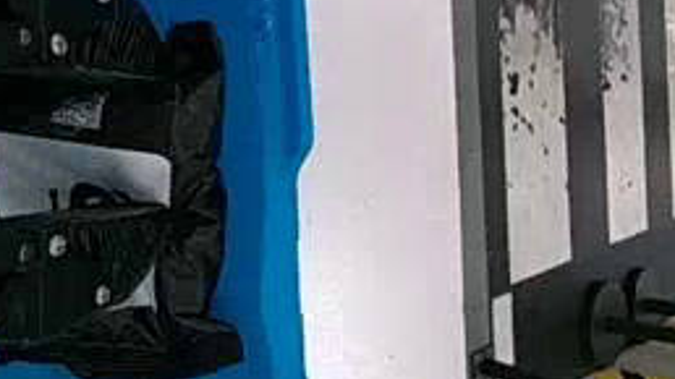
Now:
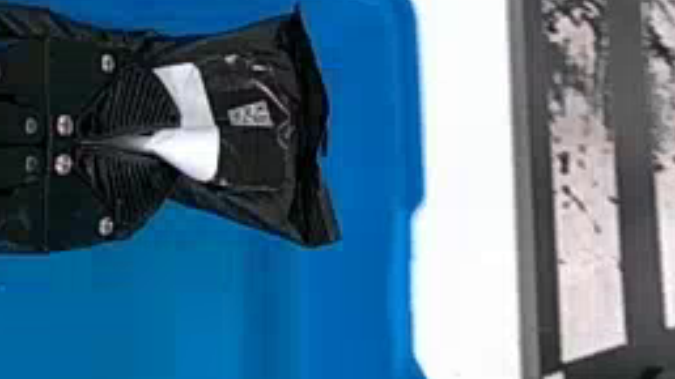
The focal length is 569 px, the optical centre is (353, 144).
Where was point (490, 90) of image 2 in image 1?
out of view
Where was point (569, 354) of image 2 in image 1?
[516, 275]
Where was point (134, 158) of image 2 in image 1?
moved
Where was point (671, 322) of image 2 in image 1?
[614, 238]
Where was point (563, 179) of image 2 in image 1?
[513, 100]
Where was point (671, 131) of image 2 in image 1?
[619, 49]
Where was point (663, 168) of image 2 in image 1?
[610, 87]
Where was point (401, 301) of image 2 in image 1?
[281, 301]
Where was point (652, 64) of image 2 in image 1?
out of view
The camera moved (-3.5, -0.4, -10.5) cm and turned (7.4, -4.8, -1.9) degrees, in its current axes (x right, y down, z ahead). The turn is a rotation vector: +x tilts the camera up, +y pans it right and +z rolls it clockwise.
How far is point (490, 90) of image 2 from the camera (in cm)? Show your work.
Same point in image 1: out of view, so can't triangulate
Depth ≈ 45.3 cm
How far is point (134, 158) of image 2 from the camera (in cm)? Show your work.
Same point in image 1: it moved, so can't triangulate
Depth ≈ 15.7 cm
